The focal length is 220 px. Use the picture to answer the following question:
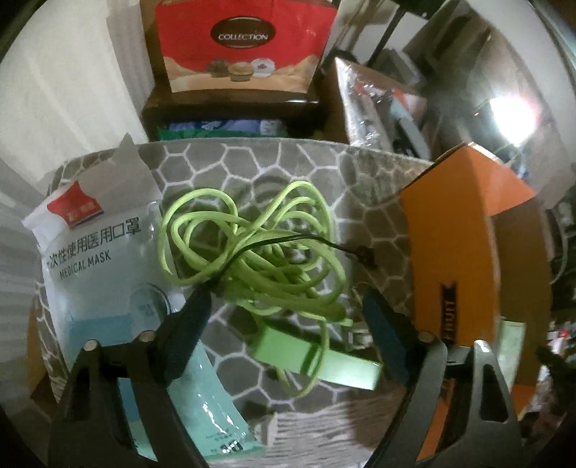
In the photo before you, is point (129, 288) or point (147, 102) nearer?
point (129, 288)

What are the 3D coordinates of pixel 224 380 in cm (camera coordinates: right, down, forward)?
(-4.2, 10.5, 13.0)

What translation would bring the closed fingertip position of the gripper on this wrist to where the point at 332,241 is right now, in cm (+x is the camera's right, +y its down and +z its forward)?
(3.6, -3.0, 2.8)

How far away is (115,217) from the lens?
0.410 feet

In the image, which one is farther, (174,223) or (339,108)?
(339,108)

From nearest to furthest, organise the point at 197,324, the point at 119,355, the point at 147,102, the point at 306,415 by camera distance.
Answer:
1. the point at 119,355
2. the point at 197,324
3. the point at 306,415
4. the point at 147,102

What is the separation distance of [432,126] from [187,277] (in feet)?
2.330

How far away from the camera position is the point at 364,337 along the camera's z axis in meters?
0.141

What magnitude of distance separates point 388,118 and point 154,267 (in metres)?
0.546

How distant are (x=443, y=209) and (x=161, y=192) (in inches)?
8.72

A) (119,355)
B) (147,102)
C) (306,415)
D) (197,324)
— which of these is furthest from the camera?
(147,102)

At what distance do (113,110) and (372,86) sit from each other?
587 millimetres

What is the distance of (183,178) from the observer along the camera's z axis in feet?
0.526

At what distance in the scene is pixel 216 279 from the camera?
4.81 inches

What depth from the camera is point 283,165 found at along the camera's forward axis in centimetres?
17.7

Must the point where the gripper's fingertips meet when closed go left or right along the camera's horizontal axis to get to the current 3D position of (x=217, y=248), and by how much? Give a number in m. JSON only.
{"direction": "left", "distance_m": 0.047}

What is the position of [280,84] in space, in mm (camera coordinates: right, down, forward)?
(-6, -335, 411)

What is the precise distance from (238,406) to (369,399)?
10.8 cm

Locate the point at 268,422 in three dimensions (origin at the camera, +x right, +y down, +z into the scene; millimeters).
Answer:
(-11, 140, 121)

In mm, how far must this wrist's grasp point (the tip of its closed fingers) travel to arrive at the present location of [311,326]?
43

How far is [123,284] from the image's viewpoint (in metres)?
0.117

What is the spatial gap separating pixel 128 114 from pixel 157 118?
0.127m

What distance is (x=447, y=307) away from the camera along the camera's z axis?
0.411 ft

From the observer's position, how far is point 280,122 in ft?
1.681

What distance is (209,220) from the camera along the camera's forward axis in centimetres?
15.7

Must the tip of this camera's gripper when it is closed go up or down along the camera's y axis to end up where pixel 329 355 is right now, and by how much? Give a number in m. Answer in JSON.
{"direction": "down", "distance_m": 0.040}
